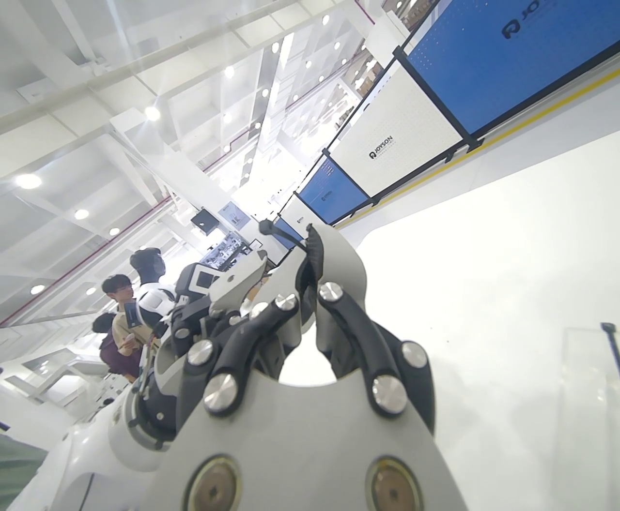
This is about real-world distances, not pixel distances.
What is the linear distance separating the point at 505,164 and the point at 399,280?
171.3 centimetres

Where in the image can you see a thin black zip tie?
(283,237)

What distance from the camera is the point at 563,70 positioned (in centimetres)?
147.1

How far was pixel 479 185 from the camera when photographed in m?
1.560

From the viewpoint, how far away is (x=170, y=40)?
4512 mm

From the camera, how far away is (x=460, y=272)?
0.975 ft

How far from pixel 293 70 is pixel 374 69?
104.10 inches

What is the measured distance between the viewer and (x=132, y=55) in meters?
4.249

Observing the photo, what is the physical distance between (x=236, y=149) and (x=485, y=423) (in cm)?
795.8

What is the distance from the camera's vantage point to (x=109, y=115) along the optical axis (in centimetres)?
409.8

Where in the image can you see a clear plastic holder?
(588, 382)

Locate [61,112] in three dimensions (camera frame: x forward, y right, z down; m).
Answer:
(3.830, -4.563, -2.382)

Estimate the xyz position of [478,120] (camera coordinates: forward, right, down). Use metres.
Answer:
(1.900, 1.426, -1.080)

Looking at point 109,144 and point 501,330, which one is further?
point 109,144

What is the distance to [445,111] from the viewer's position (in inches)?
77.24

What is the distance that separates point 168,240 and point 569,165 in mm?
7766

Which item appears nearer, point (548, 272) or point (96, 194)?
point (548, 272)

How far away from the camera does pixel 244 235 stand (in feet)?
15.983

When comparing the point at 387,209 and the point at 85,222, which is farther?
the point at 85,222
